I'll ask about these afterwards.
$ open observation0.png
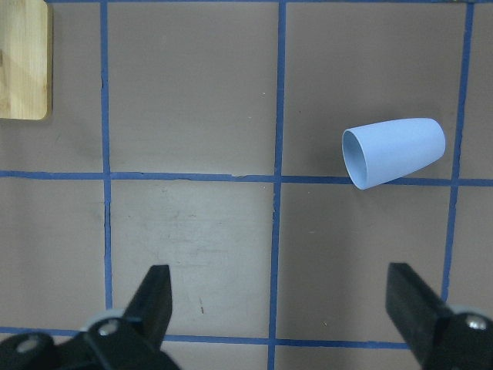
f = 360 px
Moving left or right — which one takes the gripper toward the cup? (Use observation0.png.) right
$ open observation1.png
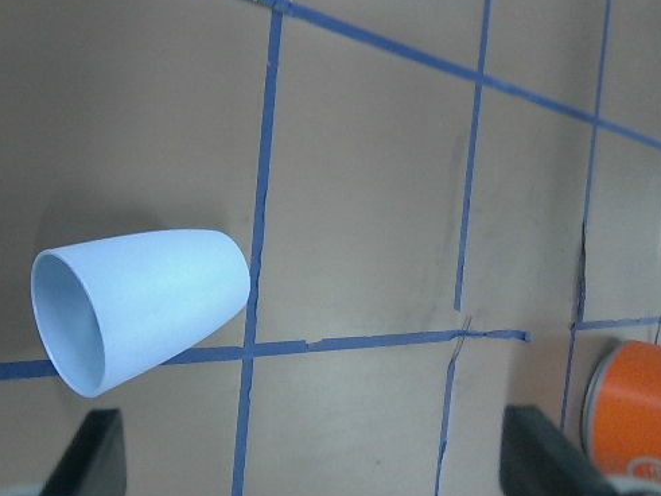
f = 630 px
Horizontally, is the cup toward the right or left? left
